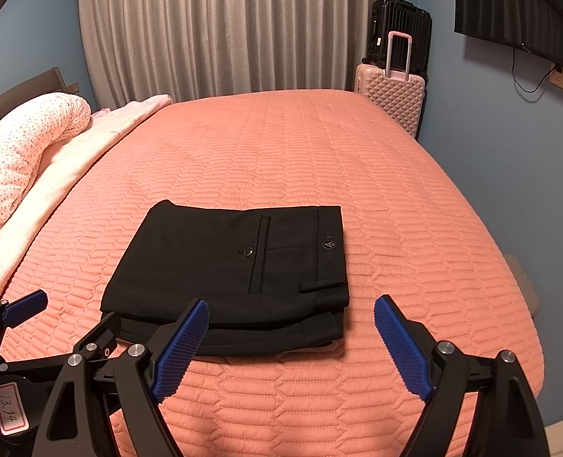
Q: distance between the surface at <157, 261> and the surface at <349, 419> (mm)? Answer in a sentence.
Going straight from the surface at <157, 261> to the surface at <349, 419> covers 320 millimetres.

How far is the surface at <173, 413> from me, looking through this camera (mm)? Tell me briefly.
The depth of the surface at <173, 413> is 201 millimetres.

The surface at <359, 190> vs the surface at <324, 395>: is the first one farther from the camera? Reply YES or NO.
YES.

Find the depth of the surface at <157, 261>. (Unit: mm) Answer in a sentence.
The z-distance from the camera to the surface at <157, 261> is 321 millimetres.

I need to know which is nearer the camera, the surface at <266, 322> or the surface at <221, 171>. Answer in a sentence.
When the surface at <266, 322> and the surface at <221, 171> are compared by distance to the camera, the closer is the surface at <266, 322>.

camera to the surface at <349, 419> distance pls
(Unit: mm) Tell me briefly.
The depth of the surface at <349, 419> is 193 millimetres.

